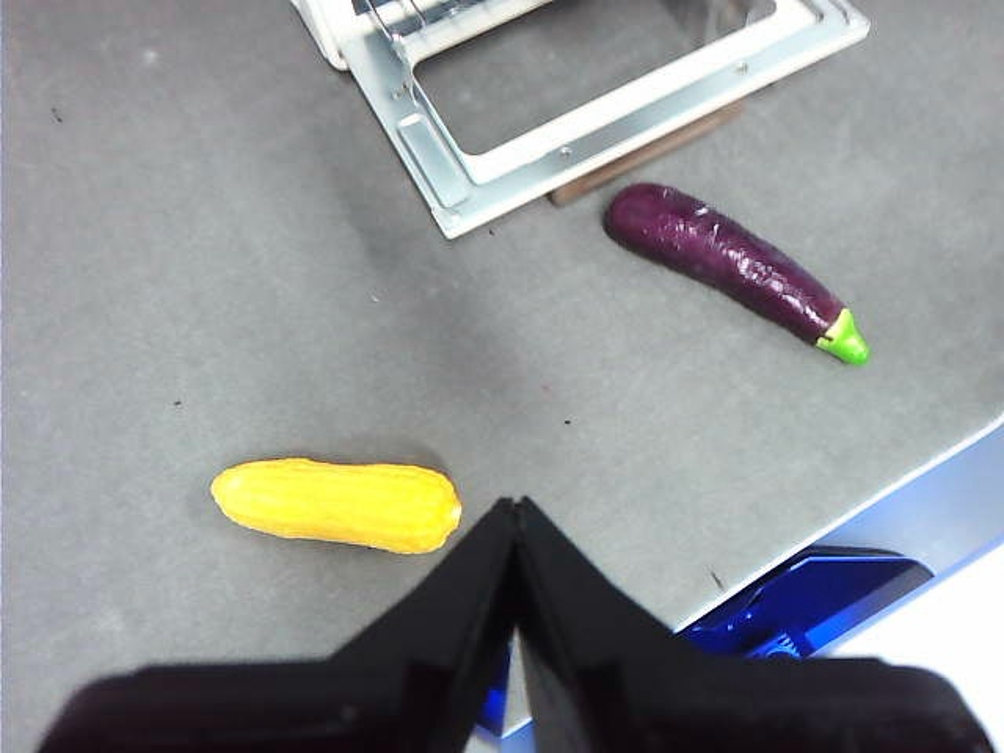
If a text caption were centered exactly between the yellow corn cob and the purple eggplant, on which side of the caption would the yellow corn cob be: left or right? left
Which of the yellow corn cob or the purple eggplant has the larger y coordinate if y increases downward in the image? the yellow corn cob
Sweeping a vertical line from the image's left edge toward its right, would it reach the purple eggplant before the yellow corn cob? no
